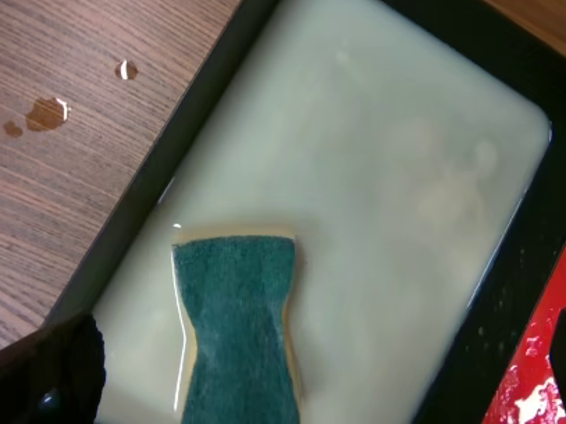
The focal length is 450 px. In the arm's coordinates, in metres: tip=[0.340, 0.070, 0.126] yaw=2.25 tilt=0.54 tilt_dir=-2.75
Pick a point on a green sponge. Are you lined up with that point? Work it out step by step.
Green sponge: pixel (232, 268)
Where the gripper would land: (283, 265)
Offset right in the picture ≈ -0.022 m
Offset up in the picture ≈ -0.002 m
Picture right, in the arm's axes = (cos(yaw), sin(yaw)) = (cos(2.25), sin(2.25)) = (-0.628, 0.778)
Picture up, in the arm's axes = (-sin(yaw), cos(yaw)) = (-0.778, -0.628)
Move = offset right × picture right + offset up × picture up = -0.022 × (-0.628, 0.778) + (-0.002) × (-0.778, -0.628) = (0.015, -0.016) m
New position = tip + move = (0.340, 0.070) + (0.015, -0.016) = (0.355, 0.054) m
Length of the move = √(0.015² + (-0.016)²) = 0.022 m
Lined up (within 0.02 m)? 0.022 ≥ 0.02, so no
